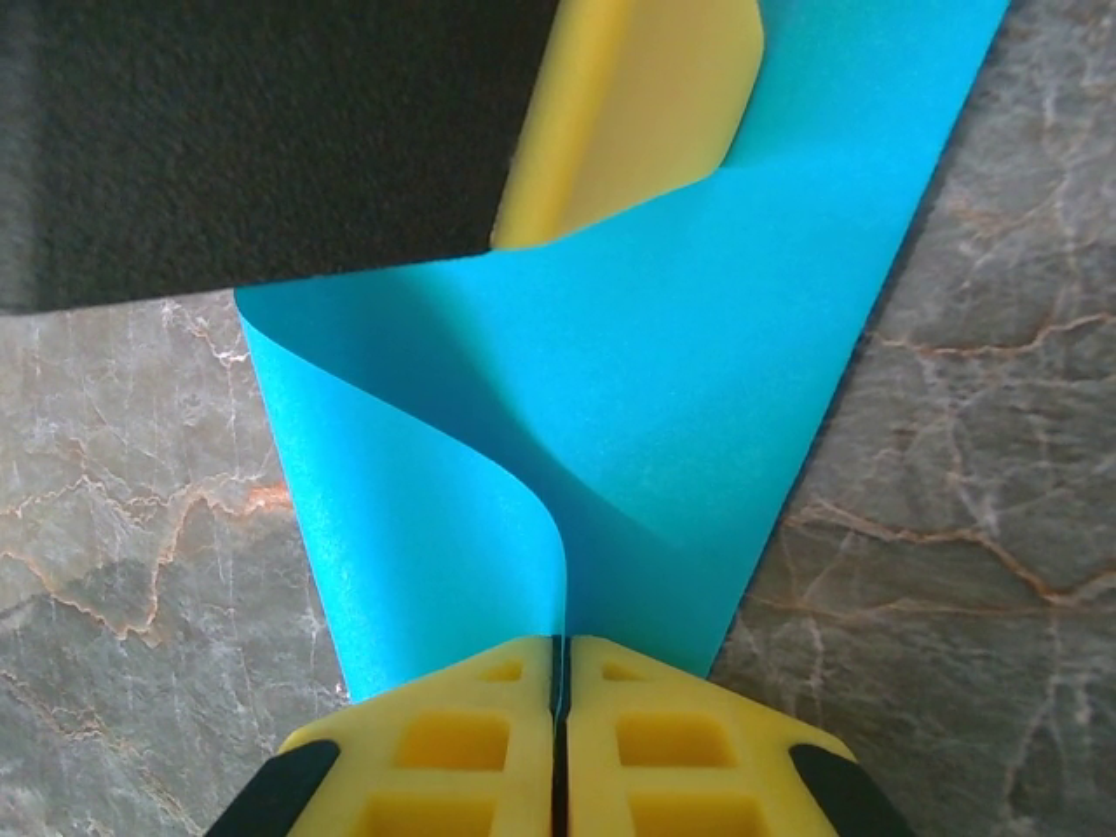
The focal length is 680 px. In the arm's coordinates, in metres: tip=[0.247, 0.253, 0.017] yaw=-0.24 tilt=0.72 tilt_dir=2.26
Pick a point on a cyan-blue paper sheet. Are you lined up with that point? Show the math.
Cyan-blue paper sheet: at (551, 440)
Going straight down, the gripper lands at: (579, 662)
Offset right in the image ≈ -0.001 m
Offset up in the image ≈ 0.032 m
Image right, in the arm's axes = (cos(yaw), sin(yaw)) = (cos(-0.24), sin(-0.24)) = (0.971, -0.238)
Image up, in the arm's axes = (-sin(yaw), cos(yaw)) = (0.238, 0.971)
Move = offset right × image right + offset up × image up = -0.001 × (0.971, -0.238) + 0.032 × (0.238, 0.971) = (0.007, 0.031) m
Target = tip + move = (0.247, 0.253) + (0.007, 0.031) = (0.254, 0.284) m
Length of the move = √(0.007² + 0.031²) = 0.032 m
Lined up (within 0.02 m)? 0.032 ≥ 0.02, so no
